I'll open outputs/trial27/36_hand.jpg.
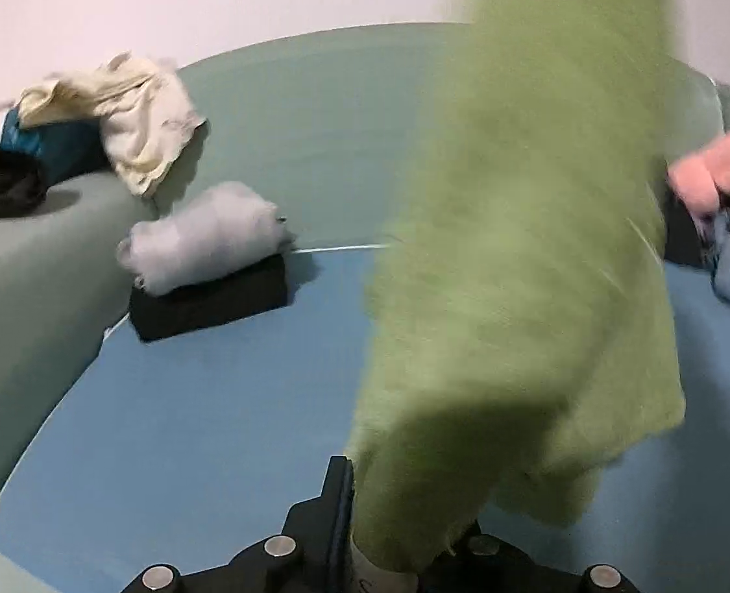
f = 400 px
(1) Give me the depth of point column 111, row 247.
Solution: Approximately 55.4 cm
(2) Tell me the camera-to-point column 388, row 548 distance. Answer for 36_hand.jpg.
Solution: Approximately 6.9 cm
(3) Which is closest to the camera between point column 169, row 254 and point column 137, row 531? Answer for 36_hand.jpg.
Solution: Point column 137, row 531
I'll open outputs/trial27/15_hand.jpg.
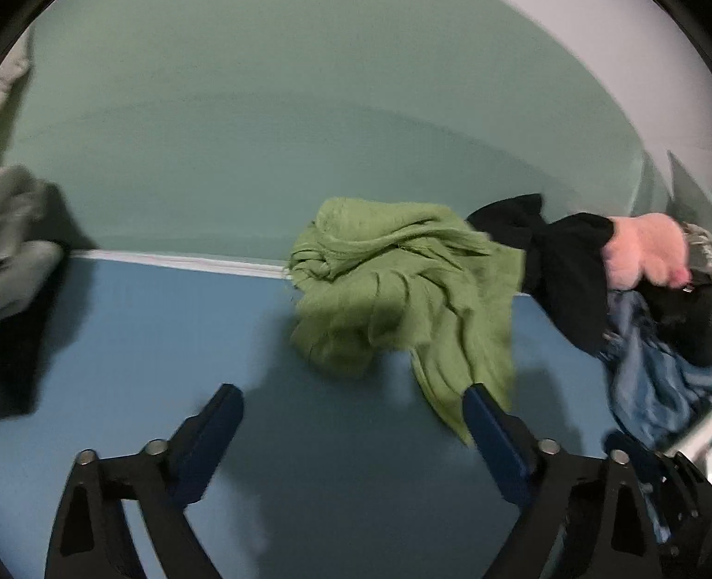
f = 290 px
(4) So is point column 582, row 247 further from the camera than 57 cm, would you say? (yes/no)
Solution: No
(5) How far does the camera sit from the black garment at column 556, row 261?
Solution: Approximately 29.4 cm
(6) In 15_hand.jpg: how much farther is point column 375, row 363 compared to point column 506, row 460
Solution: Approximately 16.2 cm
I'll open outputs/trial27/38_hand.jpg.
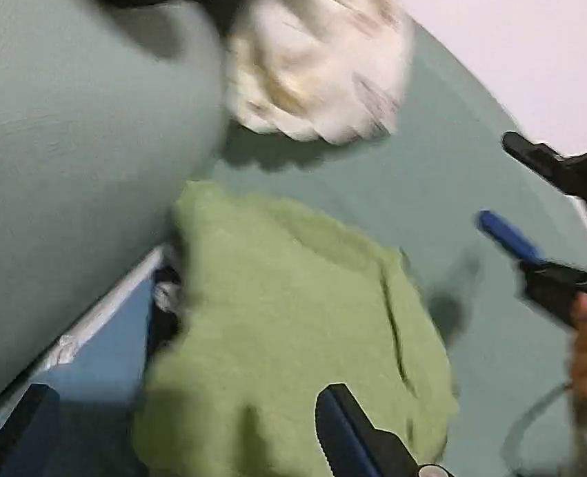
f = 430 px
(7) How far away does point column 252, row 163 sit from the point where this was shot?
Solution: Approximately 46.3 cm
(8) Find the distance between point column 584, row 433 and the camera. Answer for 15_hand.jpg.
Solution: Approximately 21.8 cm
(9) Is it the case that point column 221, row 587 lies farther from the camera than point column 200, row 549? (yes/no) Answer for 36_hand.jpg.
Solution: No
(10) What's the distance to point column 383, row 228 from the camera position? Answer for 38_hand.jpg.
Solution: Approximately 46.4 cm
